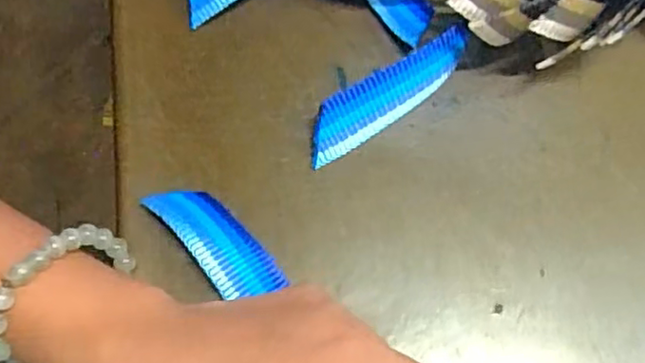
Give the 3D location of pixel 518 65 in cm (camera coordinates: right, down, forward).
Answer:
(9.4, -5.6, 30.7)

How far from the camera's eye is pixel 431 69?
292 mm

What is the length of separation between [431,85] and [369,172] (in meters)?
0.050

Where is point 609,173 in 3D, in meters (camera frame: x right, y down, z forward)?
(0.130, -0.004, 0.288)

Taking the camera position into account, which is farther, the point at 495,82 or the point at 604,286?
the point at 495,82

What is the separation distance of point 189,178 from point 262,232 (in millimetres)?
41

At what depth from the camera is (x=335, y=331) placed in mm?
219

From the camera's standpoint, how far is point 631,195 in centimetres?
28.6

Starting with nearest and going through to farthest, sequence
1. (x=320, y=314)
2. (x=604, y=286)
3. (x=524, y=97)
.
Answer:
(x=320, y=314) < (x=604, y=286) < (x=524, y=97)

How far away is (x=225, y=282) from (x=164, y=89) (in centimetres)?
10.1

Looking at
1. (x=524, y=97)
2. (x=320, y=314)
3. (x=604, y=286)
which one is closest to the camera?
(x=320, y=314)

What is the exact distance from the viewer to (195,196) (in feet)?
0.923

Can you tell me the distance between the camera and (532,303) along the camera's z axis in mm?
268

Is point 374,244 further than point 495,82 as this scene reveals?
No

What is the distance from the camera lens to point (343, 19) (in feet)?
1.042

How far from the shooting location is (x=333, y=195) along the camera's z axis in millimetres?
285

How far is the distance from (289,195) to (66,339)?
0.108 meters

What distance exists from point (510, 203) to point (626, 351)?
3.07 inches

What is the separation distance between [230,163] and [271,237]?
1.57 inches

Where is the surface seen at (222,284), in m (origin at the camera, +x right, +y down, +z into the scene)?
(-0.040, 0.042, 0.263)

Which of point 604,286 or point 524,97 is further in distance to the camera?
point 524,97

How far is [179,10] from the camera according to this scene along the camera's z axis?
0.321 m

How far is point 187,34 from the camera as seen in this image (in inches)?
12.55
